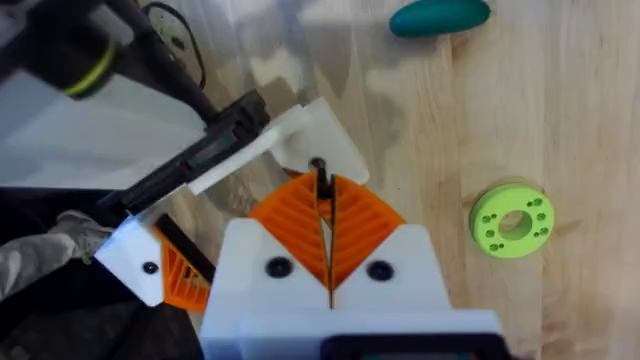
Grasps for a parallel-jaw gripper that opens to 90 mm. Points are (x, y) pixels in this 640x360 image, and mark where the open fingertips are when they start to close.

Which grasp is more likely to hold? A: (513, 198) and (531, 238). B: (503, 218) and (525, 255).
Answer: B

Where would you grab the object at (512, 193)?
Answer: [[504, 259], [505, 218]]

